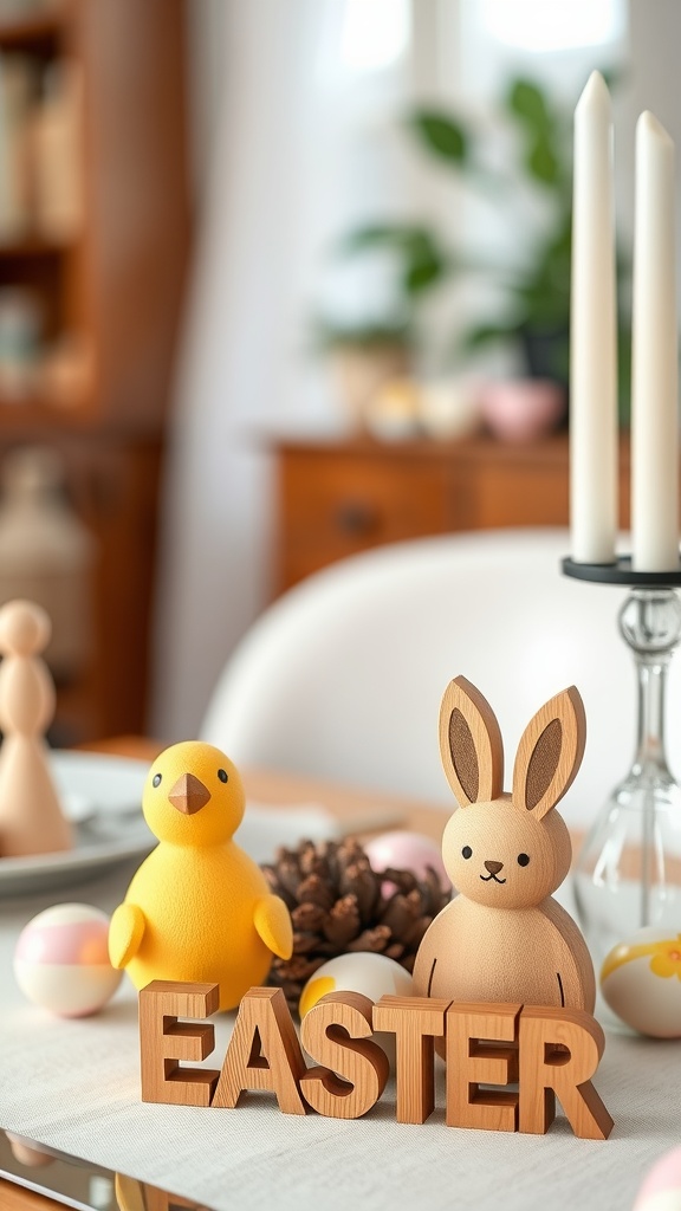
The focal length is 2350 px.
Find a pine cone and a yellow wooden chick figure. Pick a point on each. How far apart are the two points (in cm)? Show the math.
Pine cone: pixel (345, 908), depth ~ 99.8 cm
Yellow wooden chick figure: pixel (199, 884), depth ~ 97.0 cm
Offset across the image ~ 6.2 cm
Depth offset = 99.8 - 97.0 = 2.8 cm
Straight-line distance = sqrt(offset across the image**2 + depth offset**2) = sqrt(6.2**2 + 2.8**2) = 6.8 cm
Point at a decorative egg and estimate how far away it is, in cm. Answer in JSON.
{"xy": [356, 978], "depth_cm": 96.4}
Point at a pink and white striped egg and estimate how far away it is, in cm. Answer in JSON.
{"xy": [66, 960], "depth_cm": 101.8}
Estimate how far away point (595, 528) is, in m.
1.01
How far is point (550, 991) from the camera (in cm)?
91.4
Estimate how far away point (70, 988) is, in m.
1.02
